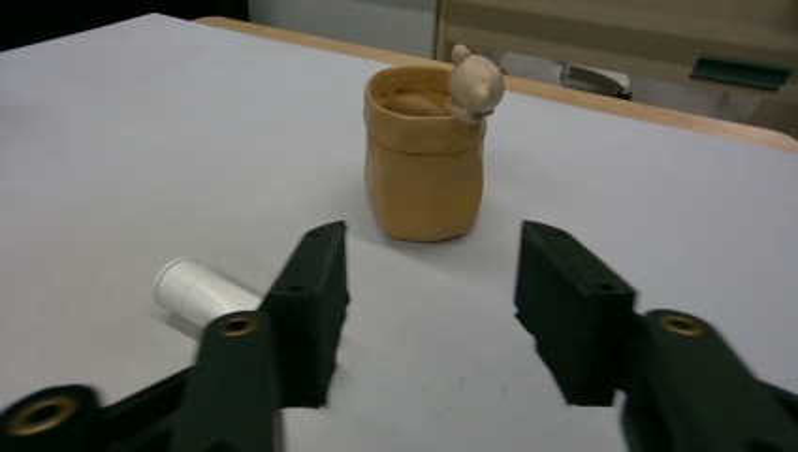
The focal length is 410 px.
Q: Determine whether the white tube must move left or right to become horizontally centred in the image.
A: right
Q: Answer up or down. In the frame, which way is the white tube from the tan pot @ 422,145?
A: down
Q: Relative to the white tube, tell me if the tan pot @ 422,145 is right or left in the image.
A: right
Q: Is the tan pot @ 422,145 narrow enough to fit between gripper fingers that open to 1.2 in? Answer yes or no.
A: no
